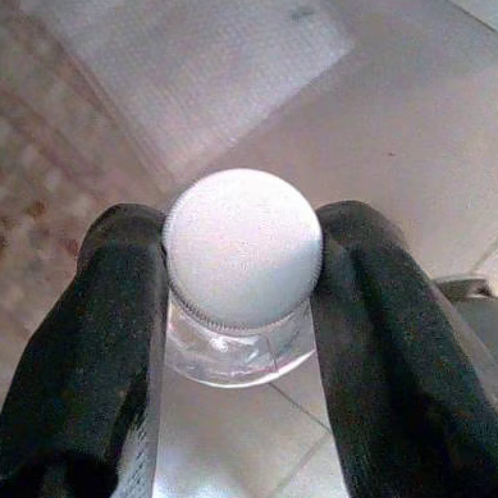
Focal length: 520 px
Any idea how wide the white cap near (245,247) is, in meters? 0.026m
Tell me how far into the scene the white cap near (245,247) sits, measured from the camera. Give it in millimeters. 87mm
